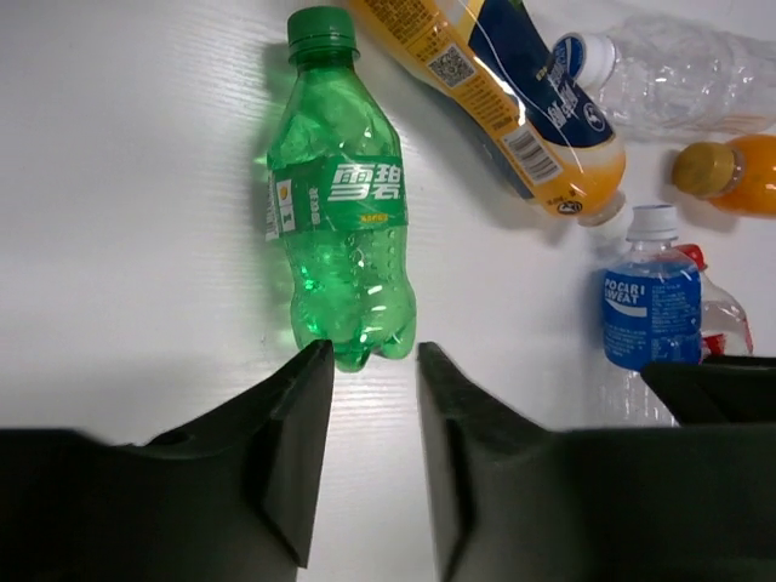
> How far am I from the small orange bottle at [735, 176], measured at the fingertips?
34.7 centimeters
